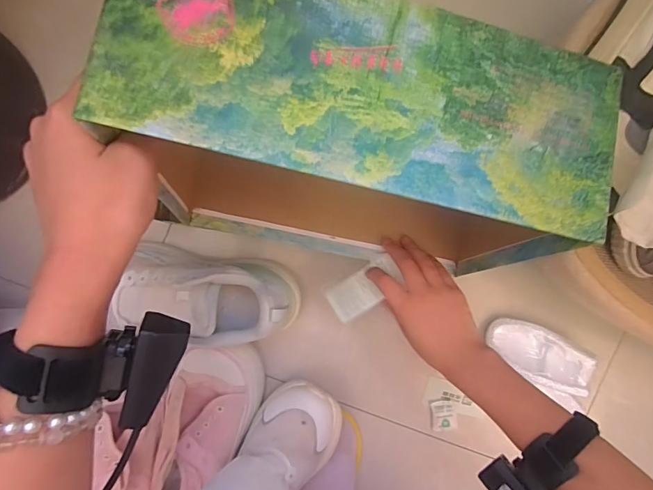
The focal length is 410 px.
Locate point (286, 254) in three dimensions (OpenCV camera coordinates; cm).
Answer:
(-6.8, 2.0, 76.5)

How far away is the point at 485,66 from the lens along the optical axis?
0.818 feet

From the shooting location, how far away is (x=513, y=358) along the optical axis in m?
0.483

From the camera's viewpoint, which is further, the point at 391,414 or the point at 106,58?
the point at 391,414

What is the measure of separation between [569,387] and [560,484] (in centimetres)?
20.1

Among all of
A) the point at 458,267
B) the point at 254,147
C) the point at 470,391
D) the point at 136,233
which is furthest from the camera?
the point at 458,267

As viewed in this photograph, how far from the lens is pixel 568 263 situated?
0.369 metres

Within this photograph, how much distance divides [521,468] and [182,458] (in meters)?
0.380

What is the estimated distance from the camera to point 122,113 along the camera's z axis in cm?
22.0

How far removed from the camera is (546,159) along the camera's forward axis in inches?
9.59

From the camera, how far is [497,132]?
9.58 inches

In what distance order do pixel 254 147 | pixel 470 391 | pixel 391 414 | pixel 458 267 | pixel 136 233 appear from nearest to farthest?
1. pixel 254 147
2. pixel 136 233
3. pixel 470 391
4. pixel 458 267
5. pixel 391 414

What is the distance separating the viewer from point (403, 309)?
0.397 meters

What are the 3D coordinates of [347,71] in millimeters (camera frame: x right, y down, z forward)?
(13, -95, 240)

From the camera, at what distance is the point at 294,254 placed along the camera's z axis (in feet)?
2.528

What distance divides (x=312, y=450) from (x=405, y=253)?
9.40 inches

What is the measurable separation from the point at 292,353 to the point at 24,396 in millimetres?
367

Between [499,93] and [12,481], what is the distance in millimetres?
339

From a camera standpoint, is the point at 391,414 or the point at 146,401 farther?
the point at 391,414

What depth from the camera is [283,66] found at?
0.236 m

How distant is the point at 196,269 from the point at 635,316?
437 mm

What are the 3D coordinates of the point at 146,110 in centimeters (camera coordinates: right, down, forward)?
(-8.7, -6.5, 22.2)

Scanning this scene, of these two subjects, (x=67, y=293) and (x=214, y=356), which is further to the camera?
(x=214, y=356)
